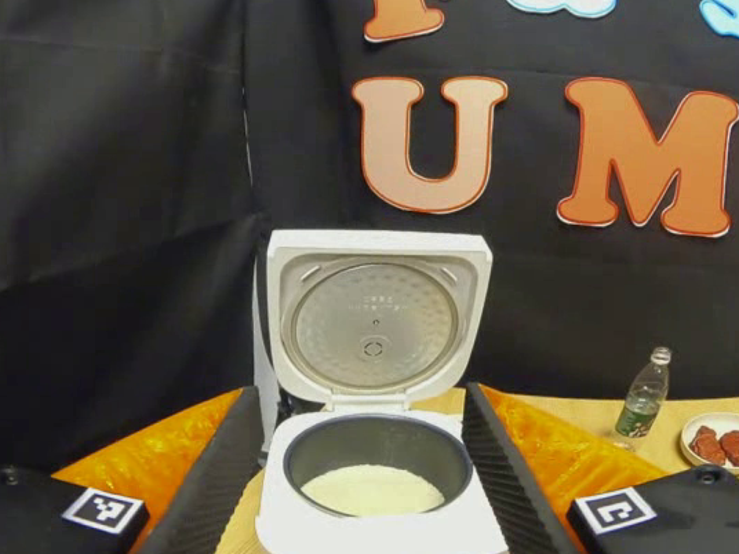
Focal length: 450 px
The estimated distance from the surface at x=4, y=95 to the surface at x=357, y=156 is 74.8 cm.
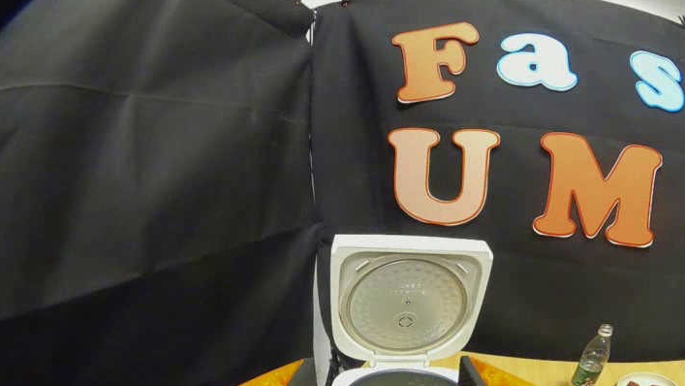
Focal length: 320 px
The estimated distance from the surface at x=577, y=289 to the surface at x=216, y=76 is 116.9 cm.
